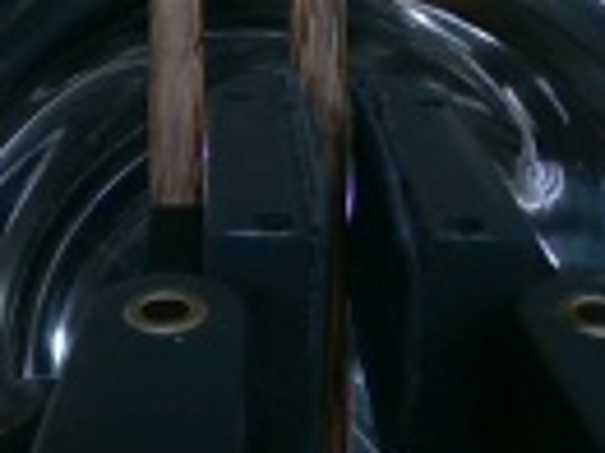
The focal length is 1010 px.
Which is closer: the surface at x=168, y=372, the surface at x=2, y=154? surface at x=168, y=372
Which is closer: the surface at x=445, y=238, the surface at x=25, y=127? surface at x=445, y=238
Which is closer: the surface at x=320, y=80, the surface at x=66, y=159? surface at x=320, y=80
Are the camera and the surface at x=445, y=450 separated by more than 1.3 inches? yep
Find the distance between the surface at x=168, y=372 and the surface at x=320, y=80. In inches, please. 1.7
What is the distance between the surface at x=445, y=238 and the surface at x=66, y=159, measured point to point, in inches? 3.2
